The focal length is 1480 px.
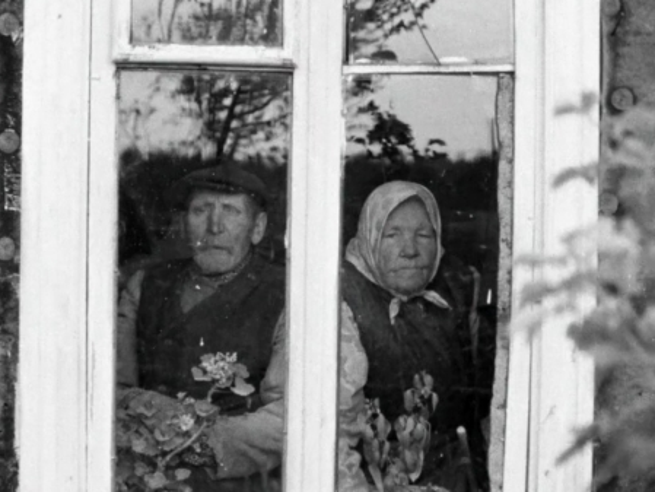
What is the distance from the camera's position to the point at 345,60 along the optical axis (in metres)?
3.52

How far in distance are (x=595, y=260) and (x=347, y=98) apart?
0.70 metres

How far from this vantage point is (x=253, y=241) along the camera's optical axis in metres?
3.50

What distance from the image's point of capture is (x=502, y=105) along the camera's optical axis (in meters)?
3.51

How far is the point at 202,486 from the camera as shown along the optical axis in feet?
11.5

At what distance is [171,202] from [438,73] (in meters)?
0.70

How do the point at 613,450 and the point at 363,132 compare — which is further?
the point at 363,132

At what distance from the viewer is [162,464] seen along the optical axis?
3490 millimetres

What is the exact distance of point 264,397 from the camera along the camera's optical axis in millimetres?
3493

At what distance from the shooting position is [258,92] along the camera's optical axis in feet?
11.5

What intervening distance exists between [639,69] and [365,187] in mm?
713

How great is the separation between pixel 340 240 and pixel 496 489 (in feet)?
2.29

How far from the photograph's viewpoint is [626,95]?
352cm

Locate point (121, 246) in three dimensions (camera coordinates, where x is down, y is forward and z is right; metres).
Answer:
(0.00, 3.48, -0.48)

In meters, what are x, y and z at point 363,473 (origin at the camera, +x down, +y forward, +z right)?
(0.54, 3.51, 0.09)

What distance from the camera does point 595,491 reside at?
3.51 m

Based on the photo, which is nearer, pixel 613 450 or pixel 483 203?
pixel 613 450

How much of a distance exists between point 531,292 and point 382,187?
0.78 metres

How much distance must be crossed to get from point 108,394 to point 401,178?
2.81 ft

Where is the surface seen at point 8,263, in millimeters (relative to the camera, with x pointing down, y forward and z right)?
(41, 3474, -751)
